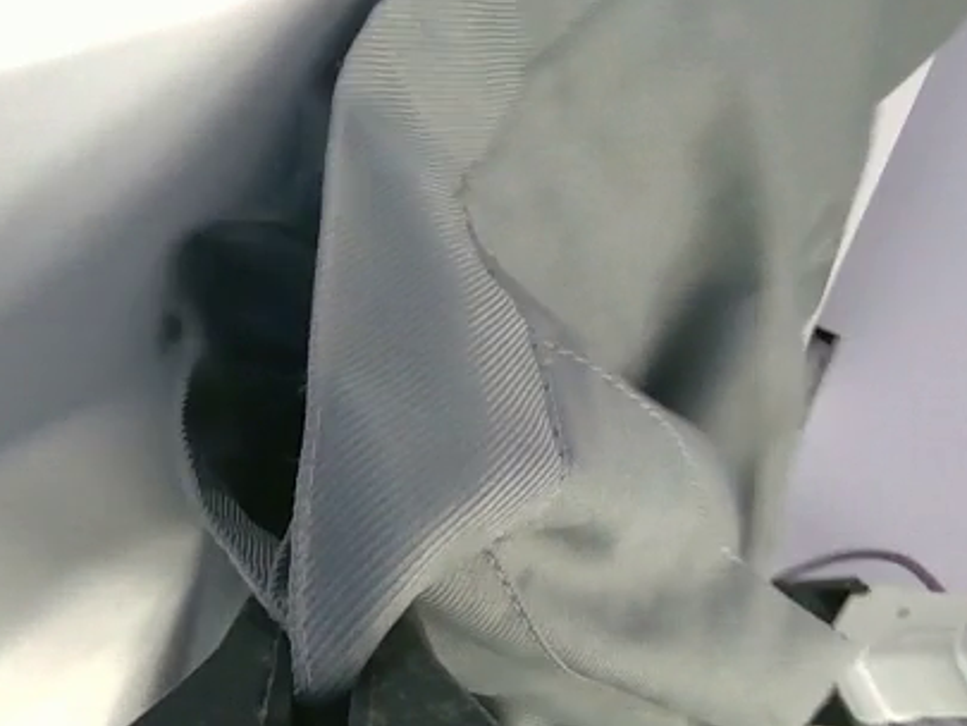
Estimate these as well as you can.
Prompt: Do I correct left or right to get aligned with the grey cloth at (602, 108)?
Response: right

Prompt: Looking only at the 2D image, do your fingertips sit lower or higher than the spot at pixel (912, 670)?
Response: higher

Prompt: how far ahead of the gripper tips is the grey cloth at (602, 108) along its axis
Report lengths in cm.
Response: 12

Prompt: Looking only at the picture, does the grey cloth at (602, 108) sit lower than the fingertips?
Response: no

